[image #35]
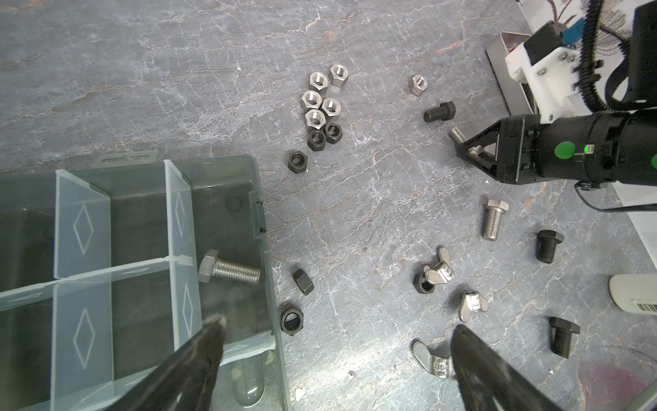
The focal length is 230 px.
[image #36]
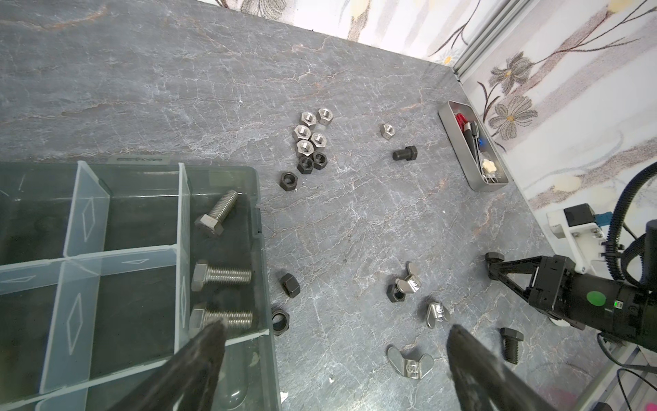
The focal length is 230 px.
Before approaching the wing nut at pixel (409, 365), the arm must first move 8.3 cm right and 17.9 cm down.
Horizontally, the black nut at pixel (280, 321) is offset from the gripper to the left.
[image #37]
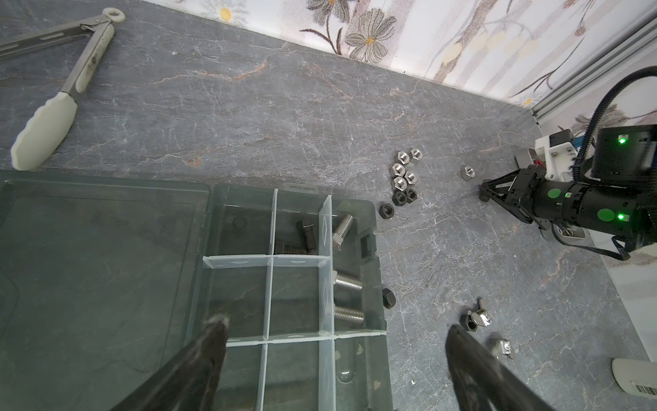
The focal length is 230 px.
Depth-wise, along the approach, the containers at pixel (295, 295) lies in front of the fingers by 14.2 cm.
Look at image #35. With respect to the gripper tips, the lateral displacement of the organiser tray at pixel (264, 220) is 6.1 cm left.
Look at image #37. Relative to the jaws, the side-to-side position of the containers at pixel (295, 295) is 4.7 cm left.
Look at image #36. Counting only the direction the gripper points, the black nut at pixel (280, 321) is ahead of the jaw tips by 9.9 cm.
